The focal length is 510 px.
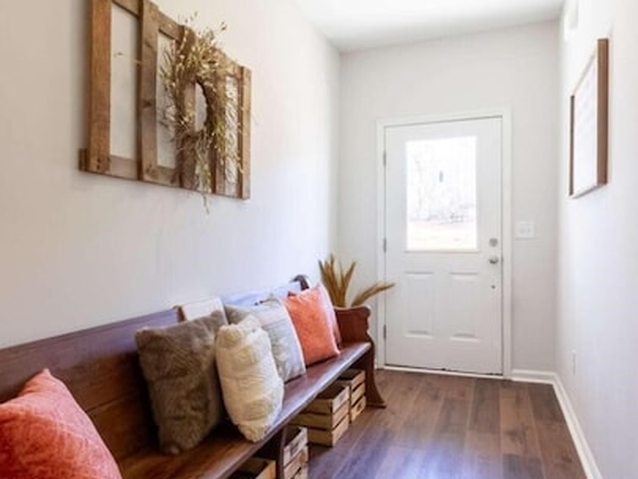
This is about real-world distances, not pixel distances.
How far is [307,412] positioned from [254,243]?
38.0 inches

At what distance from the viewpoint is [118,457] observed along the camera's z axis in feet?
5.32

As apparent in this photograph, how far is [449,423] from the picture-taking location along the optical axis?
10.4 feet

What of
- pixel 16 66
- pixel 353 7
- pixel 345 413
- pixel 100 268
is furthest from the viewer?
pixel 353 7

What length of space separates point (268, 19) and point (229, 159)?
1.10 m

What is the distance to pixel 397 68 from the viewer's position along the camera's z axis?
431 centimetres

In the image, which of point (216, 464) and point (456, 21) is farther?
point (456, 21)

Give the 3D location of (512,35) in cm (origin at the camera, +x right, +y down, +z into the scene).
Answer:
(145, -154, 405)

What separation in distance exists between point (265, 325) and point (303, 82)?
202 cm

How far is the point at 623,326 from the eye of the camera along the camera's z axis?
77.0 inches

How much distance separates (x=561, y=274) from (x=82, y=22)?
11.2ft

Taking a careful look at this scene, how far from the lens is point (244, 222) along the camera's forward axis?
110 inches

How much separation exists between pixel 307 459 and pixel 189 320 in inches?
38.3

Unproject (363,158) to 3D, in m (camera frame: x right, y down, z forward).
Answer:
(0.36, -0.69, 4.42)

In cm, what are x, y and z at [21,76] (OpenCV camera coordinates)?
(-87, -48, 141)

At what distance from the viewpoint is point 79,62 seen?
1616 mm

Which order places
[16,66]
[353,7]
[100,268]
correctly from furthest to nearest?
[353,7], [100,268], [16,66]

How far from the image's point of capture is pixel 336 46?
4.33 metres

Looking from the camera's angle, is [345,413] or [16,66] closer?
[16,66]

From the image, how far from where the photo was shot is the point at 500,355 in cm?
412

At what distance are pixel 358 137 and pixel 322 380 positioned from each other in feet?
8.27

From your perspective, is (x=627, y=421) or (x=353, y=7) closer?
(x=627, y=421)

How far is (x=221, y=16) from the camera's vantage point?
253 cm
